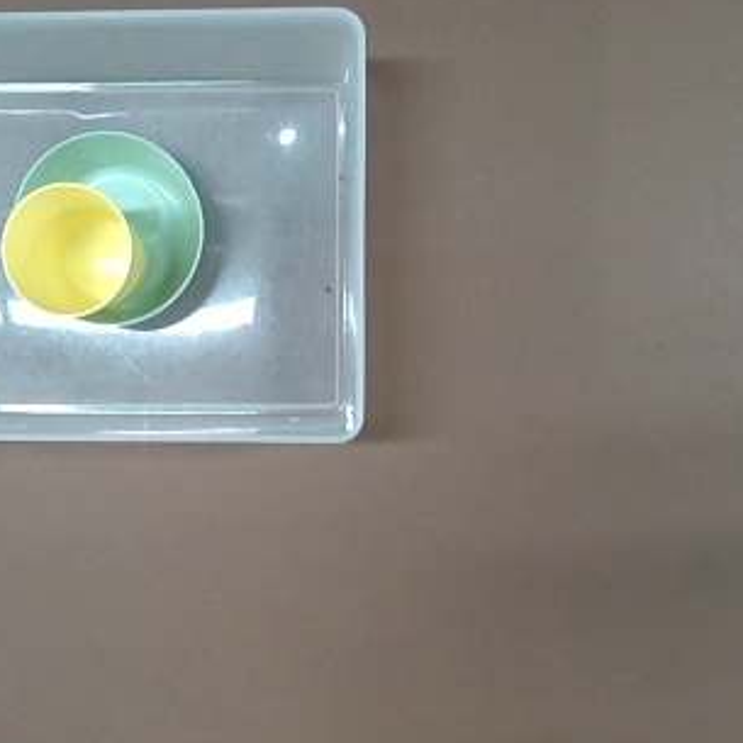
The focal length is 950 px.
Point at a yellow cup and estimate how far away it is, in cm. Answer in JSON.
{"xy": [71, 247], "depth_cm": 55.9}
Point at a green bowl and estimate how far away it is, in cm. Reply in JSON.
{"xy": [125, 166], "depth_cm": 61.9}
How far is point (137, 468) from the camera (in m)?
0.646
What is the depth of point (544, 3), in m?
0.608
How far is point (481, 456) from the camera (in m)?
0.642
